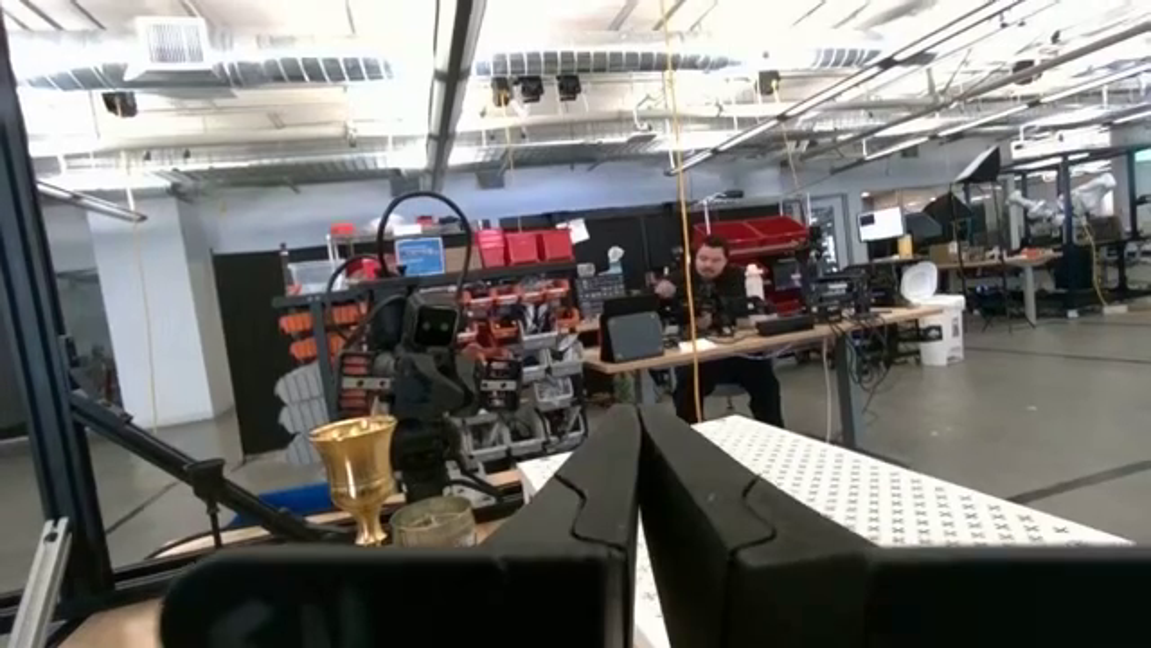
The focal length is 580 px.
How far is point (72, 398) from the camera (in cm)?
59.9
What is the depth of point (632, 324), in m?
2.394
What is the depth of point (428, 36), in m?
3.475
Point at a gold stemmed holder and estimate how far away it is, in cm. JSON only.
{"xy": [353, 441], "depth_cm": 21.1}
